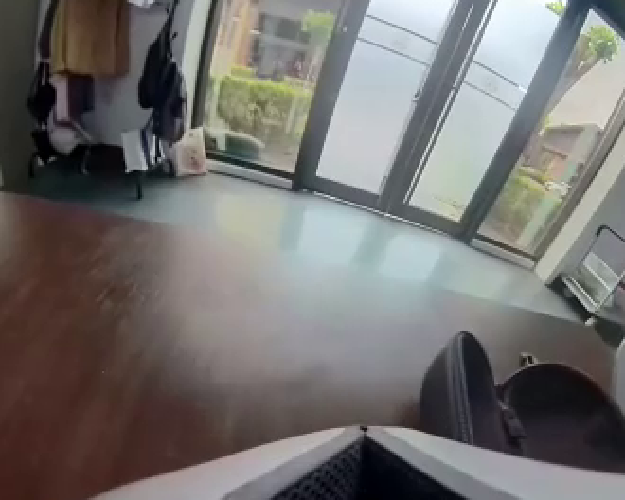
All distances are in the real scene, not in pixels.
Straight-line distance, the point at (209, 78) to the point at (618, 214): 14.5 feet.
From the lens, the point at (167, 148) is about 8.0 feet away.
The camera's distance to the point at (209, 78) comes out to 8.4 feet.
